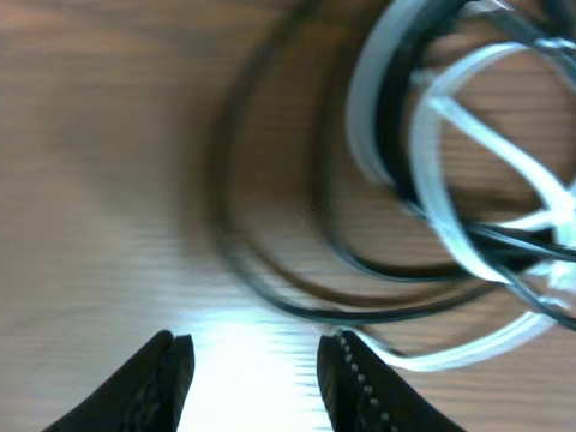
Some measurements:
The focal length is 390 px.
what is distance of point (342, 300) to the camera
A rough figure will do. Answer: 6 inches
please estimate depth for point (228, 18)
A rough figure will do. Answer: 6 inches
Give me the depth of point (5, 301). A rough figure will do. Answer: 5 inches
I want to know how far point (567, 46) is from the camera. A rough figure will do. Answer: 6 inches
How far from the camera would you say point (451, 298) is? A rough figure will do. Answer: 6 inches
